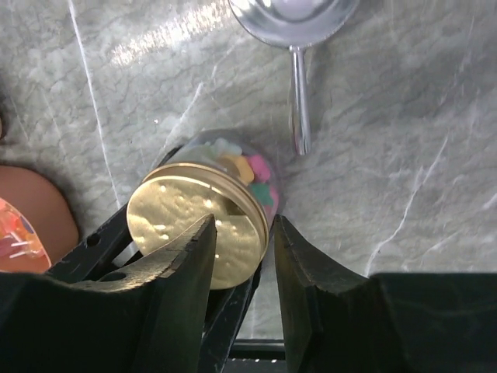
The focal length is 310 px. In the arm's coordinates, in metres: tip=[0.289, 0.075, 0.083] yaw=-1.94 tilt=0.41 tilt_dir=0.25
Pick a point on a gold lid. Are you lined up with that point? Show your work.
Gold lid: pixel (178, 193)
Going straight down, the gripper lands at: (252, 203)
Gap right in the picture ≈ -0.037 m
Gap up in the picture ≈ 0.006 m
Picture right, in the arm's axes = (cos(yaw), sin(yaw)) = (cos(-1.94), sin(-1.94)) = (-0.361, -0.933)
Picture up, in the arm's axes = (-sin(yaw), cos(yaw)) = (0.933, -0.361)
Move = gap right × picture right + gap up × picture up = -0.037 × (-0.361, -0.933) + 0.006 × (0.933, -0.361) = (0.019, 0.032) m
New position = tip + move = (0.289, 0.075) + (0.019, 0.032) = (0.308, 0.107) m
Length of the move = √(0.019² + 0.032²) = 0.037 m
Lined up (within 0.02 m)? 0.037 ≥ 0.02, so no
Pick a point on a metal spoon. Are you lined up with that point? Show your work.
Metal spoon: pixel (293, 25)
Going straight down, the gripper lands at: (252, 203)
Gap right in the picture ≈ 0.012 m
Gap up in the picture ≈ 0.083 m
Picture right, in the arm's axes = (cos(yaw), sin(yaw)) = (cos(-1.94), sin(-1.94)) = (-0.361, -0.933)
Picture up, in the arm's axes = (-sin(yaw), cos(yaw)) = (0.933, -0.361)
Move = gap right × picture right + gap up × picture up = 0.012 × (-0.361, -0.933) + 0.083 × (0.933, -0.361) = (0.073, -0.041) m
New position = tip + move = (0.289, 0.075) + (0.073, -0.041) = (0.362, 0.034) m
Length of the move = √(0.073² + (-0.041)²) = 0.084 m
Lined up (within 0.02 m)? 0.084 ≥ 0.02, so no
